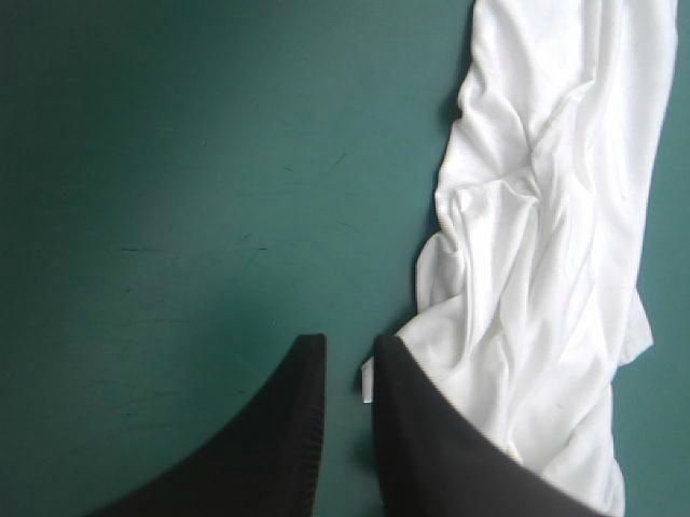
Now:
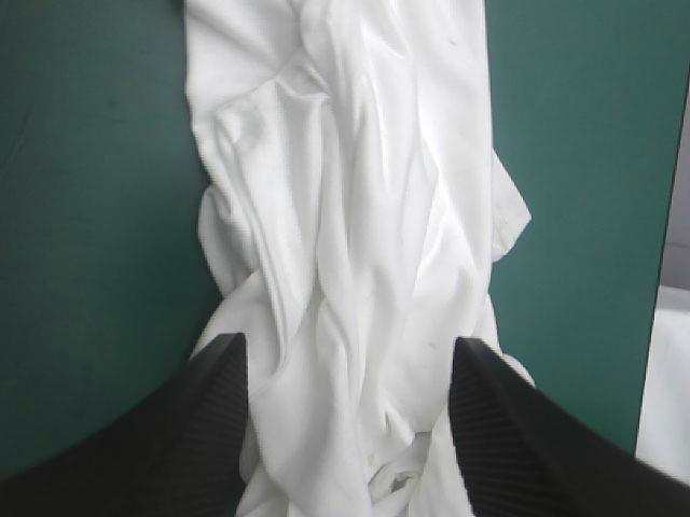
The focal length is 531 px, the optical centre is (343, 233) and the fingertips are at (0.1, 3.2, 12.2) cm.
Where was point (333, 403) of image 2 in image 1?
[495, 400]
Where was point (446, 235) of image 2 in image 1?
[590, 327]
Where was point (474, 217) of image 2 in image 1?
[613, 323]
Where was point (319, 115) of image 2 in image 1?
[528, 211]
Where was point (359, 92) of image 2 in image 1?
[564, 203]
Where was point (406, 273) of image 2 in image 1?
[563, 337]
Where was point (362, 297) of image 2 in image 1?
[528, 340]
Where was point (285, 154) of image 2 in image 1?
[494, 229]
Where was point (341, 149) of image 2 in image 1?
[537, 237]
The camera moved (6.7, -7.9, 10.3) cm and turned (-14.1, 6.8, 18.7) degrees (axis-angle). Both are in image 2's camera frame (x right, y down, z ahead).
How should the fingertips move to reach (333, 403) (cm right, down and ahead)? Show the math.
Same point in image 1: (495, 400)
Lens distortion: small
With the camera's turn undone = (495, 400) rotated by (14.1, -6.8, -18.7) degrees = (447, 220)
Disparity in y = 220 - 403 = -183 px
Pixels from centre = 220 - 233 = -13 px
Depth = (focal length * move down - pixels from centre * move ahead) / disparity = (531 * (-7.9) - (-13) * 10.3) / (-183) = (-4194.9 - (-133.9)) / (-183) = -4061 / (-183) = 22.2 cm
Right of the camera = (x - centre x) * depth / focal length = (333 - 343) * 22.2 / 531 = -0.4 cm
Down from the camera = (y - centre y) * depth / focal length = (403 - 233) * 22.2 / 531 = 7.1 cm
From the fingertips = (right, down, depth) - fingertips = (-0.4, 7.1, 22.2) - (0.1, 3.2, 12.2) = (-0.5, 3.9, 10.0) cm
Between the fingers? no
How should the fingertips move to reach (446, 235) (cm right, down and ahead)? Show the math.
Same point in image 1: (590, 327)
Lens distortion: small
With the camera's turn undone = (590, 327) rotated by (14.1, -6.8, -18.7) degrees = (514, 126)
Disparity in y = 126 - 235 = -109 px
Pixels from centre = 126 - 233 = -107 px
Depth = (focal length * move down - pixels from centre * move ahead) / disparity = (531 * (-7.9) - (-107) * 10.3) / (-109) = (-4194.9 - (-1102.1)) / (-109) = -3092.8 / (-109) = 28.4 cm
Right of the camera = (x - centre x) * depth / focal length = (446 - 343) * 28.4 / 531 = 5.5 cm
Down from the camera = (y - centre y) * depth / focal length = (235 - 233) * 28.4 / 531 = 0.1 cm
From the fingertips = (right, down, depth) - fingertips = (5.5, 0.1, 28.4) - (0.1, 3.2, 12.2) = (5.4, -3.1, 16.2) cm
Between the fingers? no
